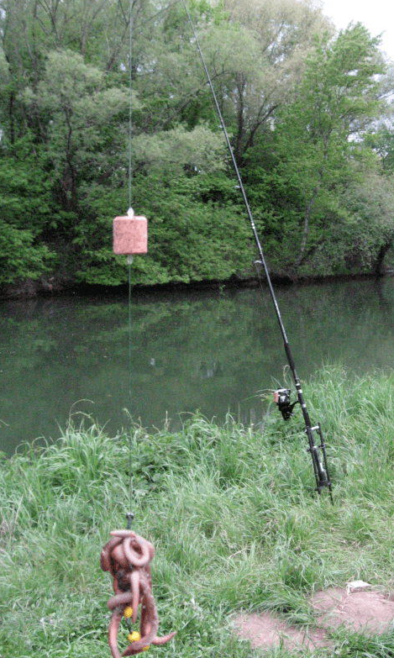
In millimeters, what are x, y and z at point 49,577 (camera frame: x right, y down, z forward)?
(-666, 1126, 2615)

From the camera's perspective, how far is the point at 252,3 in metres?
22.7

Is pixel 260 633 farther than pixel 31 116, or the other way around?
pixel 31 116

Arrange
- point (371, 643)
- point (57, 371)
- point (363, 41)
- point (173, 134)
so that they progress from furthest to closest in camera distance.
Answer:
point (363, 41)
point (173, 134)
point (57, 371)
point (371, 643)

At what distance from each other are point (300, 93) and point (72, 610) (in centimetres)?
2111

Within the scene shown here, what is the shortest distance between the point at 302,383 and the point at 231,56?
547 inches

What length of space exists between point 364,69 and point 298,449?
61.4ft

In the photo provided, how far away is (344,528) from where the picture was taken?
3.06m

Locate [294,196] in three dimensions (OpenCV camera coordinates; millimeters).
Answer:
(3904, -5315, 23286)

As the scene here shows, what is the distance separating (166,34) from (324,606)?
17.3 metres

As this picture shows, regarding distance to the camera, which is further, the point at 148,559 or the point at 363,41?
the point at 363,41

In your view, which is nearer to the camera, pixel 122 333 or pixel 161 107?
pixel 122 333

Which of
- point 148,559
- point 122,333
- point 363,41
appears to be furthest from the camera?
point 363,41

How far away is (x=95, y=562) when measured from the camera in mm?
2729

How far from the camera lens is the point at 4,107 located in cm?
1574

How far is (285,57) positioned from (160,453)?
22.3 metres

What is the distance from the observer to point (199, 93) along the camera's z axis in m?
18.8

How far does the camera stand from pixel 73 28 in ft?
53.6

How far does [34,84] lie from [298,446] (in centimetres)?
1385

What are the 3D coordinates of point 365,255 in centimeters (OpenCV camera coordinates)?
(754, -332, 2609)

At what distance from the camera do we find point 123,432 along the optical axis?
5.43m

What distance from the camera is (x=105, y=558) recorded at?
1.36m

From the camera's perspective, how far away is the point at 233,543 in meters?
3.00
